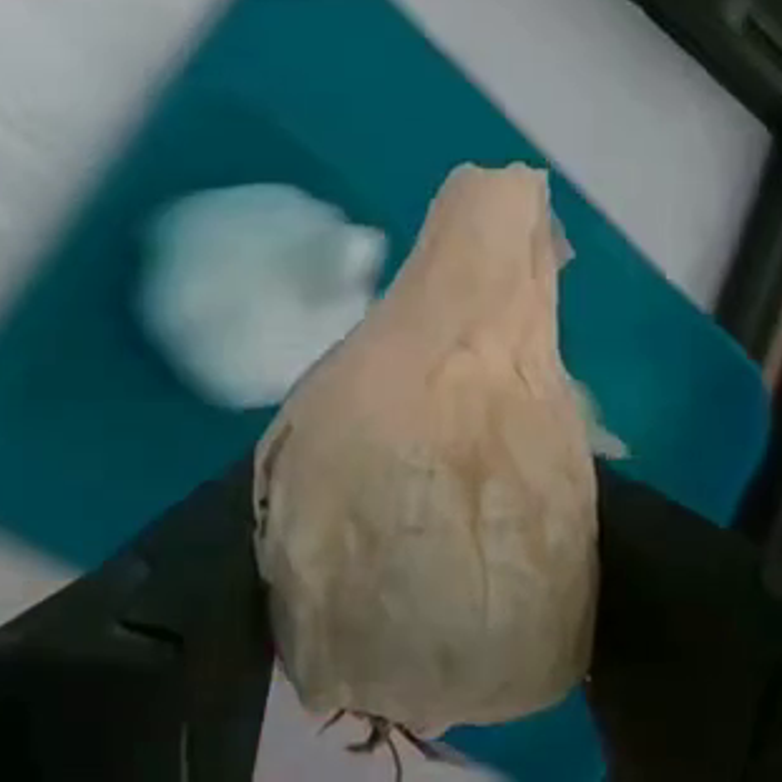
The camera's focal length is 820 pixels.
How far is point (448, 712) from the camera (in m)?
0.08
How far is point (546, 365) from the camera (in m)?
0.09
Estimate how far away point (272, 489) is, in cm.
8.6
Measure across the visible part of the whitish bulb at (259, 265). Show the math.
Actual size ≈ 5.3 cm
Edge pixels: (166, 359), (322, 202)
Size in the image = √((322 - 166)² + (359 - 202)²) = 221 px
